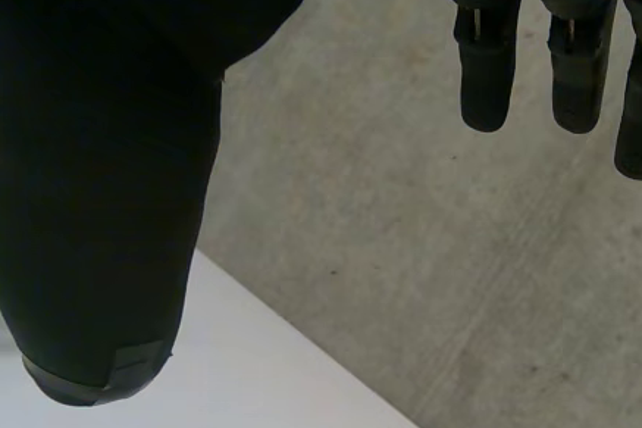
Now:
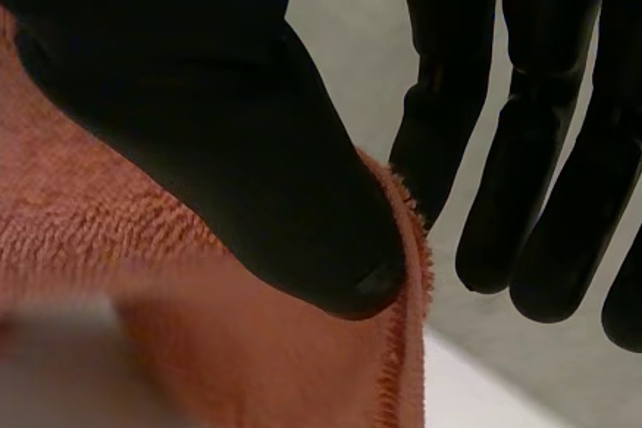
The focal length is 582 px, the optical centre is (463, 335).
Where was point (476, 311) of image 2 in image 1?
out of view
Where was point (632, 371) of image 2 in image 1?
out of view
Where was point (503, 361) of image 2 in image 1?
out of view
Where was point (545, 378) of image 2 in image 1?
out of view
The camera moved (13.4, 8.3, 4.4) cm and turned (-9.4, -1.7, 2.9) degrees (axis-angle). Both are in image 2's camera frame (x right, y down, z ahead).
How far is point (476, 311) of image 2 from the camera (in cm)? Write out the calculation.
Match in image 1: out of view, so can't triangulate
Estimated depth ≈ 67.0 cm
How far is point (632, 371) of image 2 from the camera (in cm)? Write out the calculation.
Match in image 1: out of view, so can't triangulate
Estimated depth ≈ 61.6 cm
